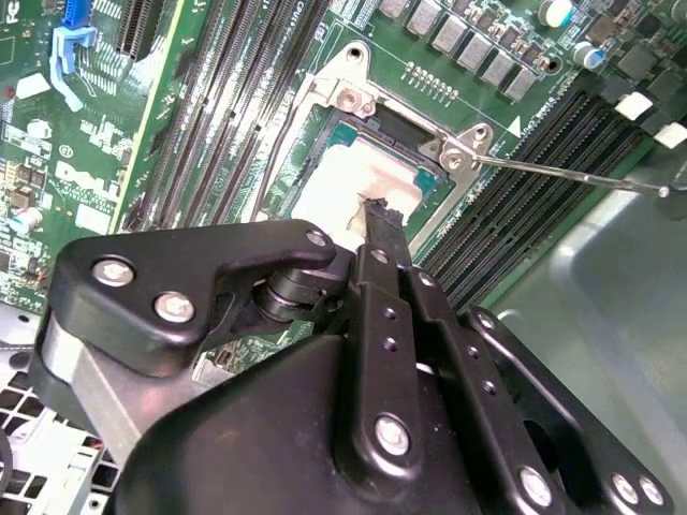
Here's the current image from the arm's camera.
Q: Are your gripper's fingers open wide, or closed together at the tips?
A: closed together
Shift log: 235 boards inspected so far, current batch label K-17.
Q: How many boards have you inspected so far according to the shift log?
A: 235 boards
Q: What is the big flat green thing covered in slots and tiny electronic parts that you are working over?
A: a computer motherboard
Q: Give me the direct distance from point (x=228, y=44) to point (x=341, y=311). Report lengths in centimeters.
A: 10.1
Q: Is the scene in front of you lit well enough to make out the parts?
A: Yes, it is brightly lit, with some shiny glare on the metal surfaces.
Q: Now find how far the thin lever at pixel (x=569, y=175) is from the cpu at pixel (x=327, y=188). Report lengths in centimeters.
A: 8.4
